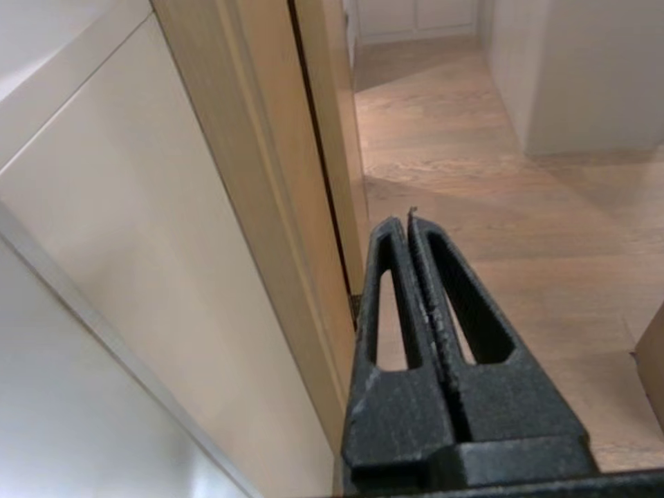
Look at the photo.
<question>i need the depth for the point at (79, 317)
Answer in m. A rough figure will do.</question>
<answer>The depth is 0.24 metres.</answer>
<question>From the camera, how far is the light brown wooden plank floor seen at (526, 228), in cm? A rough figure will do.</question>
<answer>It's 130 centimetres away.</answer>
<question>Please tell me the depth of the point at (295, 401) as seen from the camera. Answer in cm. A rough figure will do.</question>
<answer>The camera is 58 centimetres from the point at (295, 401).</answer>
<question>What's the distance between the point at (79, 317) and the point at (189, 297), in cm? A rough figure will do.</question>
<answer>9 centimetres</answer>
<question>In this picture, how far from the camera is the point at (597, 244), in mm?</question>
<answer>About 1225 millimetres.</answer>
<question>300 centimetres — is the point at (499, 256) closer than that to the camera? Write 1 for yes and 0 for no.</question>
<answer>1</answer>
